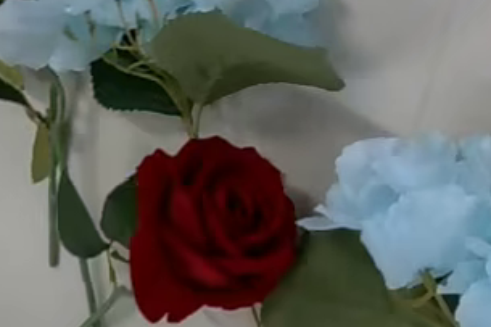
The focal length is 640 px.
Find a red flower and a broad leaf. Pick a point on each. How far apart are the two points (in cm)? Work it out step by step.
Red flower: at (216, 223), depth ≈ 28.4 cm
Broad leaf: at (208, 58), depth ≈ 27.8 cm
Gap across the image ≈ 7.2 cm
Depth gap = 28.4 - 27.8 = 0.6 cm
Straight-line distance = √(gap across the image² + depth gap²) = √(7.2² + 0.6²) = 7.2 cm
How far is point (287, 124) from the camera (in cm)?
33.8
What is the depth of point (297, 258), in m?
0.325
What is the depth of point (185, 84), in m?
0.316
